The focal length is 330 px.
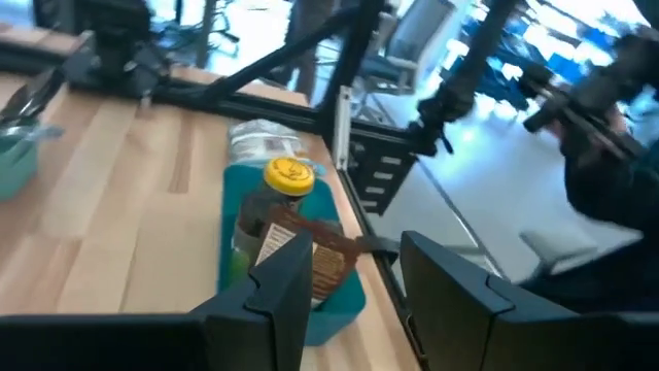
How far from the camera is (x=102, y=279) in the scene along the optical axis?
293mm

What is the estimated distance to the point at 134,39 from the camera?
0.49m

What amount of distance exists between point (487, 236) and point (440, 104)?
70.39 inches

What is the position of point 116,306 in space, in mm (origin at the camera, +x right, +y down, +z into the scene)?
(-182, 99, 279)

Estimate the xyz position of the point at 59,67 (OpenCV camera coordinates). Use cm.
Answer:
(-41.4, -18.5, 50.1)

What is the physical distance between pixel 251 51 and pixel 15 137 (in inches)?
123.52

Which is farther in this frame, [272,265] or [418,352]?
[418,352]

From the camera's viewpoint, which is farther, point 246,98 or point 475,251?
point 475,251

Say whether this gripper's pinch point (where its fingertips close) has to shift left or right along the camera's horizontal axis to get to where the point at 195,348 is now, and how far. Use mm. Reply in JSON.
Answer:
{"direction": "left", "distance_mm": 25}

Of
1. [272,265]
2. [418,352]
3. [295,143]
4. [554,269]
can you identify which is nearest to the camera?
[272,265]

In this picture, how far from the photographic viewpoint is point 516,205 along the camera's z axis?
2.72 m

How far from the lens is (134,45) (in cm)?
50.3

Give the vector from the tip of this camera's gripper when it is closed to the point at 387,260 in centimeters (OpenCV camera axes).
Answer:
(6.4, 7.5, 33.1)

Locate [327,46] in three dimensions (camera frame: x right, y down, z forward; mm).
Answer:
(-6, -244, 572)

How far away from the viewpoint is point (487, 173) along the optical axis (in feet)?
9.98

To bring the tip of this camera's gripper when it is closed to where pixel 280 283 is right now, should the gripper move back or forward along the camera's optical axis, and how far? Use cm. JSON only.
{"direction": "back", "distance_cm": 4.0}

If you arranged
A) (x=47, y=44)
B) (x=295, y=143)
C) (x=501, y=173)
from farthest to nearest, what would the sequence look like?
1. (x=501, y=173)
2. (x=47, y=44)
3. (x=295, y=143)

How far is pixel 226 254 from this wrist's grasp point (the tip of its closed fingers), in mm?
275

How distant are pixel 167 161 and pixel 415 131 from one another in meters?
0.51

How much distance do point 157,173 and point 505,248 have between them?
7.307ft

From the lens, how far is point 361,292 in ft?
0.97

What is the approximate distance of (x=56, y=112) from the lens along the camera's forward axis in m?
0.44

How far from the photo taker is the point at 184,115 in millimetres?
545

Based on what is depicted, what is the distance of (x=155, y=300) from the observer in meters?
0.30

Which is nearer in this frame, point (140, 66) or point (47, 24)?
point (140, 66)

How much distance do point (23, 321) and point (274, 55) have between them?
569 millimetres

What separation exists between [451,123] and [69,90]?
2.242ft
